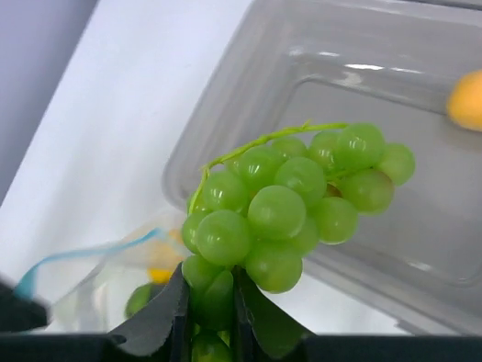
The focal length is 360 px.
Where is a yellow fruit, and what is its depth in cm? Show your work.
Location: (476, 101)
Edges: (476, 71), (476, 130)
Size in the image = 130 - 71 = 59 px
Actual size ≈ 6.0 cm
Distance = focal length * actual size / size in the image = 360 * 6.0 / 59 = 36.6 cm
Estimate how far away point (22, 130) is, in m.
0.711
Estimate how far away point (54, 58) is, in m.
0.711
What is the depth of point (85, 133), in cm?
63.3
